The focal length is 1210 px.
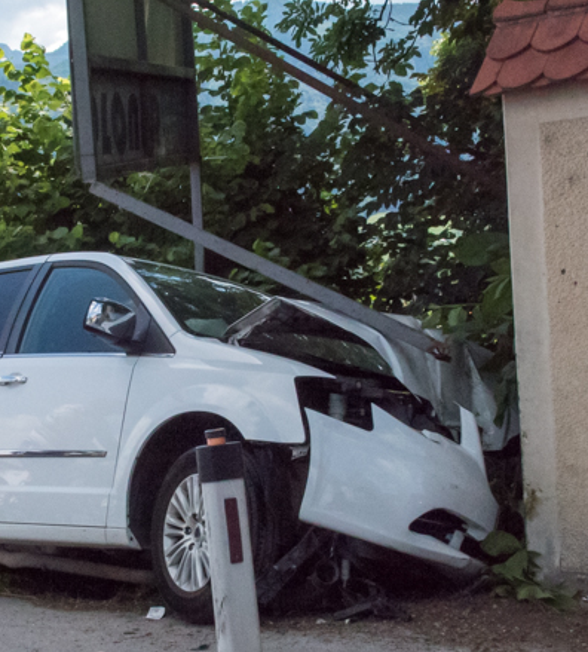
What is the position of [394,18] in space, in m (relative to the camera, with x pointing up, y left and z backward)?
(2.35, -0.76, -9.40)

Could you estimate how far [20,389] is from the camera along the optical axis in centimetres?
630

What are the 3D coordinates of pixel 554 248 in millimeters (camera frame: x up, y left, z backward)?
(371, -1259, -5946)

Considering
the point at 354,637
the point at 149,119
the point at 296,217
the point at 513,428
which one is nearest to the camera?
the point at 354,637

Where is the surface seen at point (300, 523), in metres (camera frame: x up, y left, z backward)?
(-0.91, -0.03, -5.56)

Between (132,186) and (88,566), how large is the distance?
4.48 metres

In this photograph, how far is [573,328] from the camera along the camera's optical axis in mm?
5909

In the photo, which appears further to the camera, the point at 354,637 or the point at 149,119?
the point at 149,119

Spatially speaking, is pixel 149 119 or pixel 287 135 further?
pixel 287 135

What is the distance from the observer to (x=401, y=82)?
9.37m

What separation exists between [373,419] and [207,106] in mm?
5366

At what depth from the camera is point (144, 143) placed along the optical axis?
26.6 ft

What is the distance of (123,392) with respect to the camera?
591cm

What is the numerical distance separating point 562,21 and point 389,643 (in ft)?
9.95

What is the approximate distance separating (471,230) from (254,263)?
1.68 m

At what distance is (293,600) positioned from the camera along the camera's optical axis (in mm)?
5674

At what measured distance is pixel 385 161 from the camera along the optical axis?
922cm

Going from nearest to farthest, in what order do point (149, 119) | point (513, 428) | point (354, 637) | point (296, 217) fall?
point (354, 637)
point (513, 428)
point (149, 119)
point (296, 217)

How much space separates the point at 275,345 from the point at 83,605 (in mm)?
1783

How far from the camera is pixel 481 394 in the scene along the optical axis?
699 centimetres

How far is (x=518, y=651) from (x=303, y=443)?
1.26m

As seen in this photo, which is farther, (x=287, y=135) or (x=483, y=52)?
(x=287, y=135)

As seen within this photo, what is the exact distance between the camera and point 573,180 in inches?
233
